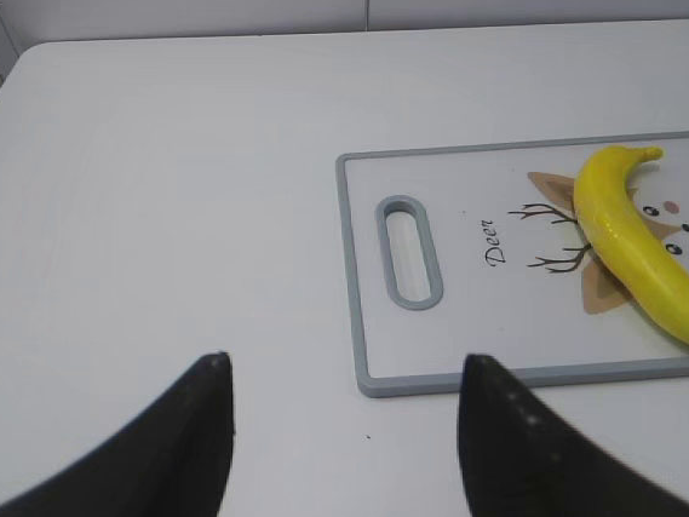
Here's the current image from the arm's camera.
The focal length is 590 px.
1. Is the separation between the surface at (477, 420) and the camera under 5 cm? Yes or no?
No.
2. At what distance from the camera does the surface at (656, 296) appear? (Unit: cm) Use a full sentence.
From where the picture was taken, the surface at (656, 296) is about 38.9 cm away.
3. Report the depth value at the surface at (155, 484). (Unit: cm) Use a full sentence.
From the viewpoint of this photo, the surface at (155, 484) is 7.6 cm away.
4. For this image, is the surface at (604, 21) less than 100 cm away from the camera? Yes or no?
Yes.
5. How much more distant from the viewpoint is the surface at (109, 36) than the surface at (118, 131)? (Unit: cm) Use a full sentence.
The camera's distance to the surface at (109, 36) is greater than its distance to the surface at (118, 131) by 10.5 cm.
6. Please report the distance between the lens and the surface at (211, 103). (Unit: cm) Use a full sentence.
Relative to the camera, the surface at (211, 103) sits at a depth of 58.4 cm.
